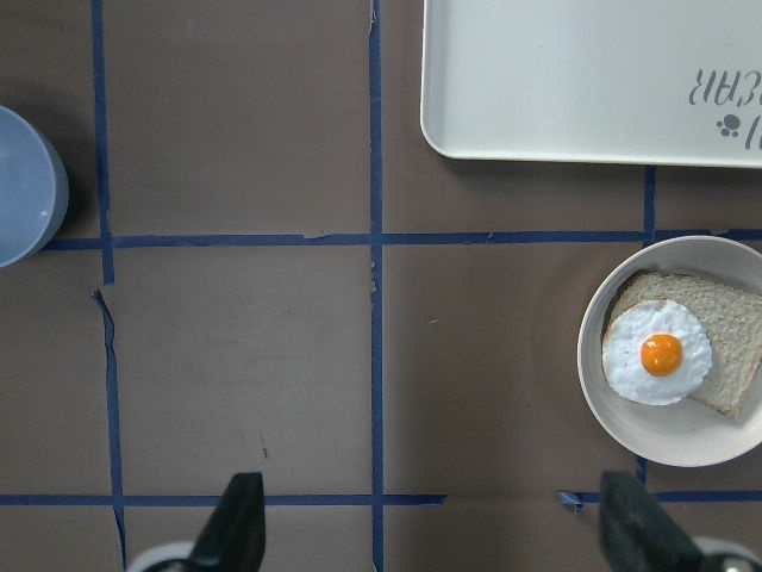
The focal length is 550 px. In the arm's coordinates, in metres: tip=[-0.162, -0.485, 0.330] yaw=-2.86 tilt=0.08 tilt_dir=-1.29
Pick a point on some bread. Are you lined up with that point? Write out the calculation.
Bread: at (729, 312)
Spot straight below the gripper: (401, 340)
Error right in the image ~ 0.284 m
Error up in the image ~ 0.021 m
Image right, in the arm's axes = (cos(yaw), sin(yaw)) = (cos(-2.86), sin(-2.86)) = (-0.961, -0.278)
Image up, in the arm's axes = (-sin(yaw), cos(yaw)) = (0.278, -0.961)
Move = error right * image right + error up * image up = 0.284 * (-0.961, -0.278) + 0.021 * (0.278, -0.961) = (-0.267, -0.099) m
Goal = tip + move = (-0.162, -0.485) + (-0.267, -0.099) = (-0.429, -0.584) m
Length of the move = sqrt((-0.267)**2 + (-0.099)**2) = 0.285 m
Lined up (within 0.02 m)? 0.285 >= 0.02, so no
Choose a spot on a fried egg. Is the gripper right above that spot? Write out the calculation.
Fried egg: at (657, 348)
Spot straight below the gripper: (401, 340)
Error right in the image ~ 0.215 m
Error up in the image ~ -0.007 m
Image right, in the arm's axes = (cos(yaw), sin(yaw)) = (cos(-2.86), sin(-2.86)) = (-0.961, -0.278)
Image up, in the arm's axes = (-sin(yaw), cos(yaw)) = (0.278, -0.961)
Move = error right * image right + error up * image up = 0.215 * (-0.961, -0.278) + (-0.007) * (0.278, -0.961) = (-0.209, -0.053) m
Goal = tip + move = (-0.162, -0.485) + (-0.209, -0.053) = (-0.371, -0.538) m
Length of the move = sqrt((-0.209)**2 + (-0.053)**2) = 0.216 m
Lined up (within 0.02 m)? 0.216 >= 0.02, so no
